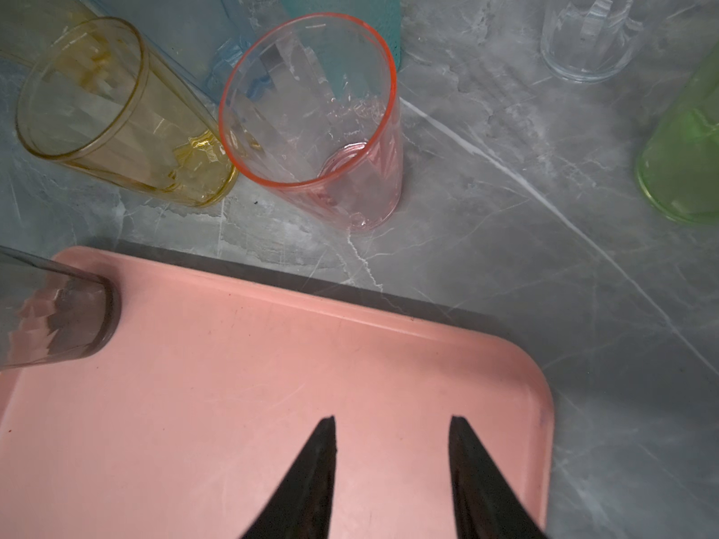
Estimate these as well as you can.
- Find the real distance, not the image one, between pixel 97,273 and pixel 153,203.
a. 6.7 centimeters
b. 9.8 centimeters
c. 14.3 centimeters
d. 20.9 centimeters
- a
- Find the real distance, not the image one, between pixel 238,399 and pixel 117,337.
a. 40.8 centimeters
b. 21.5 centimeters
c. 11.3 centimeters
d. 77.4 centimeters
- c
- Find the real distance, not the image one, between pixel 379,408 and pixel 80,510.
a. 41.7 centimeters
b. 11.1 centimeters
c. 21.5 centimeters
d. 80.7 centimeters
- c
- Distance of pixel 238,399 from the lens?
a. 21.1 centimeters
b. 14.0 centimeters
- a
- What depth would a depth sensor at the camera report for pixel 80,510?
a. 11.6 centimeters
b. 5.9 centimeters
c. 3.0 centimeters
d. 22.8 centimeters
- d
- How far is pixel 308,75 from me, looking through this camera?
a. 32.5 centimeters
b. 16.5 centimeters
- b
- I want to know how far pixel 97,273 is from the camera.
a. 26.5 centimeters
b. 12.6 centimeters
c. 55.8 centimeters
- a
